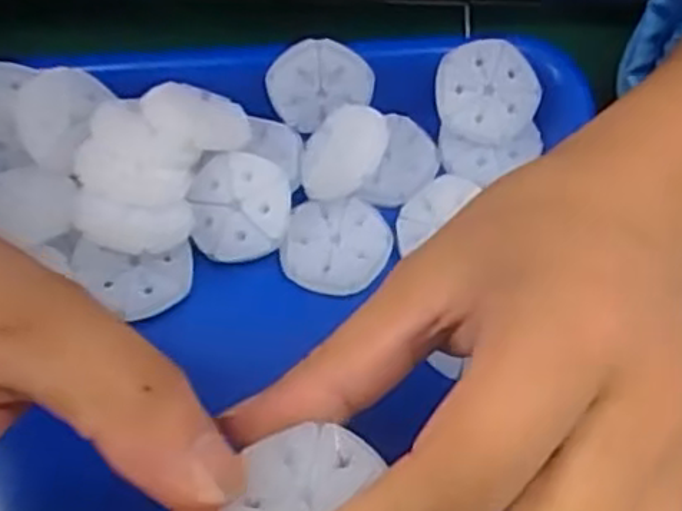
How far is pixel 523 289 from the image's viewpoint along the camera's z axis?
0.607ft

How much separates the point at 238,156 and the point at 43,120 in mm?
67

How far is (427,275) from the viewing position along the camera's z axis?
0.727 ft

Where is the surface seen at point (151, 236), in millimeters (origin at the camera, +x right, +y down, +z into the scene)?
(-61, -6, 299)

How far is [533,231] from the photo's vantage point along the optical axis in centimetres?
20.2

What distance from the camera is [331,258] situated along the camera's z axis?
1.017 feet

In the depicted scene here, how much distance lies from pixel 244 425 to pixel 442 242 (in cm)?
6.8

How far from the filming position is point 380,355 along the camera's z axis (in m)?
0.216

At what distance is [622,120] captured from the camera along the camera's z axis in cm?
24.4

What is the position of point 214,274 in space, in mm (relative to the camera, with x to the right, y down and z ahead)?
(-43, 6, 315)

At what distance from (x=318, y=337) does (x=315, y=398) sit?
0.094 m

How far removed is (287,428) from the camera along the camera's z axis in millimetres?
215

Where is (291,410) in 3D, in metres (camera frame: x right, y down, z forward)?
(-0.011, 0.037, 0.216)

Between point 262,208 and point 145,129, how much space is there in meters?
0.048

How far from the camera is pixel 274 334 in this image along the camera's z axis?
0.310 metres

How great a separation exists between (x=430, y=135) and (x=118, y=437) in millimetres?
187

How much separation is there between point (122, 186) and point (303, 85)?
0.074 meters

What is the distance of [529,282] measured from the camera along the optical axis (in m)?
0.186
